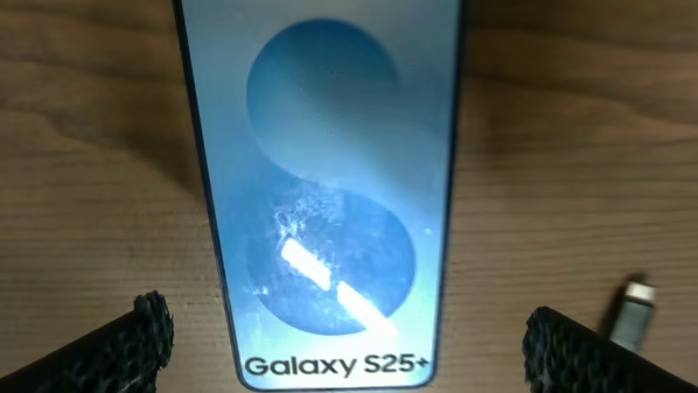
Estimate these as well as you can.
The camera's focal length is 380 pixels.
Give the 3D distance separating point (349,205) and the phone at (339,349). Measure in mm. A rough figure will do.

about 56 millimetres

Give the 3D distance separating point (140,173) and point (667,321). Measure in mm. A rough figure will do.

about 201 millimetres

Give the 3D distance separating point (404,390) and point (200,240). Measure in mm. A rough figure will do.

about 95 millimetres

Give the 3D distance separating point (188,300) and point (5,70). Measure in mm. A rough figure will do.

about 89 millimetres

